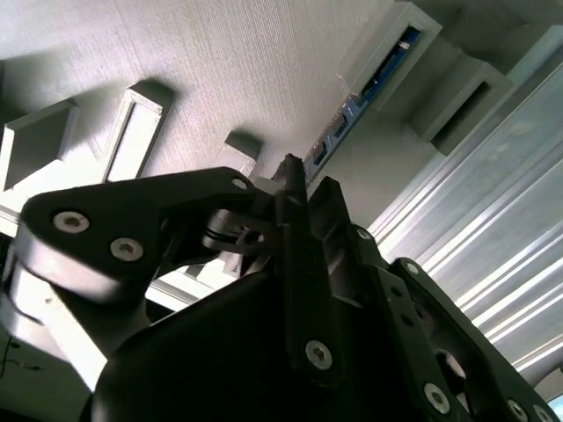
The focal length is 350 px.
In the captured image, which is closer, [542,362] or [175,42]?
[175,42]

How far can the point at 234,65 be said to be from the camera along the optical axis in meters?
0.152

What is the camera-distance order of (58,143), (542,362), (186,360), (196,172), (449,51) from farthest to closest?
(542,362)
(58,143)
(449,51)
(196,172)
(186,360)

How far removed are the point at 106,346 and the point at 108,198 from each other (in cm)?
3.6

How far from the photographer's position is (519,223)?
0.193 meters

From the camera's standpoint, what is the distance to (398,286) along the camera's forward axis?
99mm

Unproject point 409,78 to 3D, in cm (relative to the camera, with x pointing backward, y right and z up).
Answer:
(-15.1, 5.6, 5.7)

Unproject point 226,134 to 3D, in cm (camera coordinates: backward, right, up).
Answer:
(-16.9, -2.6, 3.6)

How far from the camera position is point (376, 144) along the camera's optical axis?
168 mm

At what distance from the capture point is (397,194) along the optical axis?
18.2 cm

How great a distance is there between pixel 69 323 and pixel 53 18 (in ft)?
0.463

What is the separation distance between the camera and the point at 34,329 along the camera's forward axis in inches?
3.08

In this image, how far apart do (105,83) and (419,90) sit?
0.467 ft

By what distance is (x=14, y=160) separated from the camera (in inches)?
5.63

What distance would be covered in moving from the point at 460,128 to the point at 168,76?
4.96 inches

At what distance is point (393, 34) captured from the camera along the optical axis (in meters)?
0.122

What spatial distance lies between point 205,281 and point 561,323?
0.241 meters

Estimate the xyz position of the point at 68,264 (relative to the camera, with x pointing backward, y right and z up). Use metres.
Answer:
(-0.066, -0.041, -0.011)

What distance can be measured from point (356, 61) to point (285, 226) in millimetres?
79

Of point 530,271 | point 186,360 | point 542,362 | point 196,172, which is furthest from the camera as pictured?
point 542,362

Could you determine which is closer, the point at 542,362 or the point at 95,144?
the point at 95,144

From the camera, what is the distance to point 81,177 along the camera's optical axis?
7.37 inches

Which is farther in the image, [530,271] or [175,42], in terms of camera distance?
[530,271]
